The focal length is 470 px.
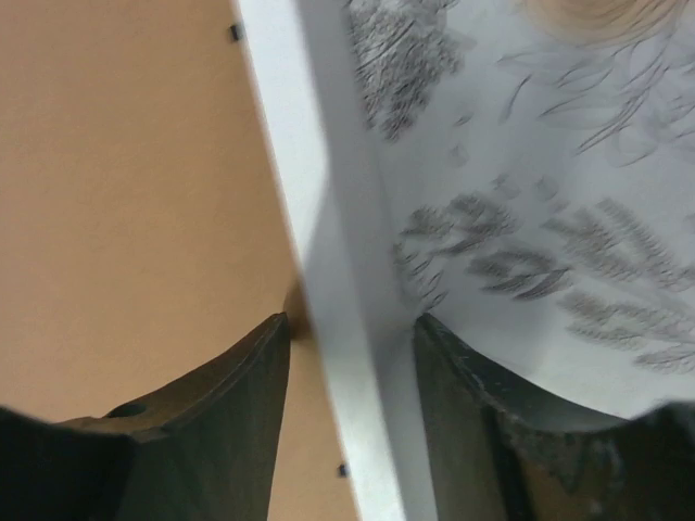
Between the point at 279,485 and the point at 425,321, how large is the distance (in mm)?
100

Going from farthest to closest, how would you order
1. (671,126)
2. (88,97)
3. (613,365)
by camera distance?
(88,97) > (613,365) > (671,126)

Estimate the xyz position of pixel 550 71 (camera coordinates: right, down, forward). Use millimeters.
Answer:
(49, -46, 113)

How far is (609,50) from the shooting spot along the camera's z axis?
106mm

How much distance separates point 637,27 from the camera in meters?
0.103

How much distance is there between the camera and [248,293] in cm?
16.5

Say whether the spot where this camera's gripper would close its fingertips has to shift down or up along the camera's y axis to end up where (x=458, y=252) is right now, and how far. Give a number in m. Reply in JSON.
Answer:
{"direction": "up", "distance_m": 0.022}

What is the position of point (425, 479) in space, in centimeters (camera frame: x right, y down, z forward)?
(2.6, 7.3, 15.5)

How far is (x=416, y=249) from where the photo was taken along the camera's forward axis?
0.473 feet

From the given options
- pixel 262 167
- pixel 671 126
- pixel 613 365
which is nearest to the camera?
pixel 671 126

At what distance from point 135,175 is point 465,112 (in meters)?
0.122

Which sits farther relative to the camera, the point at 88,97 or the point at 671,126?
the point at 88,97

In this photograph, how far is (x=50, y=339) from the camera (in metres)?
0.232

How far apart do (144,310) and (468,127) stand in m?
0.145

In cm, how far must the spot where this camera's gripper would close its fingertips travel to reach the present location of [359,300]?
1.2

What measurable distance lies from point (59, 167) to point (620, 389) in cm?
21.9

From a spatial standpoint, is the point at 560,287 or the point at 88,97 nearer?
the point at 560,287

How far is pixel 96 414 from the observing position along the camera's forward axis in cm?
23.0

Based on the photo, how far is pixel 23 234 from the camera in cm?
22.0

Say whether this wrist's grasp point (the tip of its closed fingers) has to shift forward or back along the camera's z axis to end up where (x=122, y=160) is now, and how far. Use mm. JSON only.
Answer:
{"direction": "forward", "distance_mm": 28}

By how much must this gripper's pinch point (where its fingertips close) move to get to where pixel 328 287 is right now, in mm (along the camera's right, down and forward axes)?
(-7, -12, -6)

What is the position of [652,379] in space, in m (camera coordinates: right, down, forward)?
(0.081, 0.032, 0.122)

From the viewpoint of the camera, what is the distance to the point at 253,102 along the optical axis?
0.478ft

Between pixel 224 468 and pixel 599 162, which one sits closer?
pixel 224 468

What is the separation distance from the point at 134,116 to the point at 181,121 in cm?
2.3

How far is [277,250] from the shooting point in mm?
154

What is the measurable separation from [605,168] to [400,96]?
0.188 feet
